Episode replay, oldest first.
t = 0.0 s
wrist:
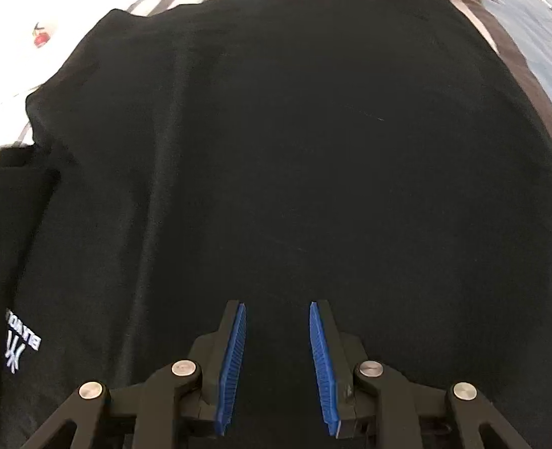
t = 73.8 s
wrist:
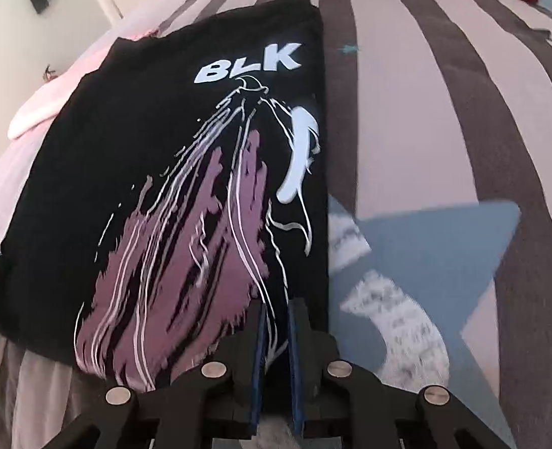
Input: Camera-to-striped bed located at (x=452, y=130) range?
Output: ~145 millimeters
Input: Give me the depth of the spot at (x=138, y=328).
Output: ~122 millimeters
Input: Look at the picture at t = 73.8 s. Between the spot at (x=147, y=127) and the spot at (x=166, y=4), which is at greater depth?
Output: The spot at (x=166, y=4)
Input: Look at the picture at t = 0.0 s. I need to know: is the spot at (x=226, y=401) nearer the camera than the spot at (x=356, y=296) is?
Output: Yes
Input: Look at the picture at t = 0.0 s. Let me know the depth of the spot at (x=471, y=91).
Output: ~205 millimeters
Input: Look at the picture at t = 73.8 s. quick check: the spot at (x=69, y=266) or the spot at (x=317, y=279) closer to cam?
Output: The spot at (x=317, y=279)
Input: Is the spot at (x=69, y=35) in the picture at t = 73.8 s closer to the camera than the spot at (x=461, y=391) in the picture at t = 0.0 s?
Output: No
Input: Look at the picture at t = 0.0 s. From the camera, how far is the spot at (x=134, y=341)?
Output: ~160 millimeters
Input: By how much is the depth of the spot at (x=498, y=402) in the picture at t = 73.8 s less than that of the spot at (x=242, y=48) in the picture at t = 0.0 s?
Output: 202 millimeters
